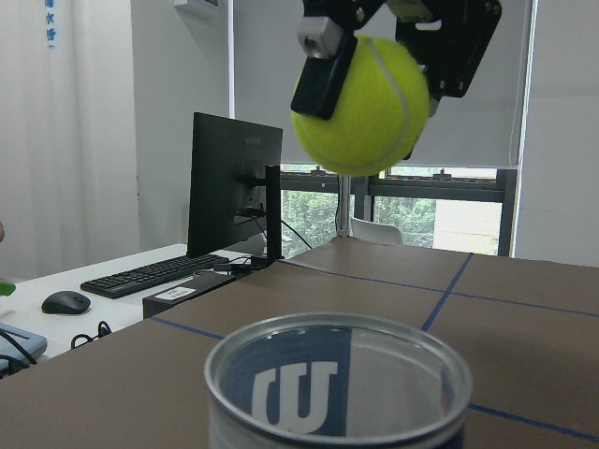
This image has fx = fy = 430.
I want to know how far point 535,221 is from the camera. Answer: 220.5 centimetres.
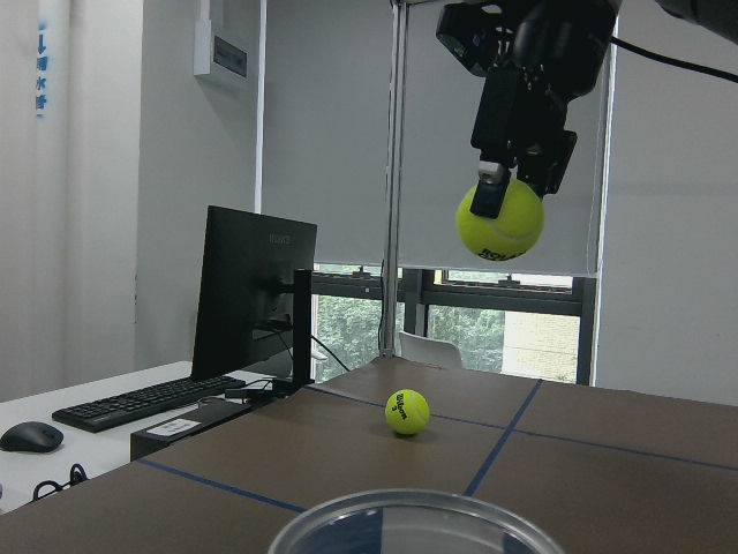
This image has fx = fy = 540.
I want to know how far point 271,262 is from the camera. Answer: 117.0 centimetres.
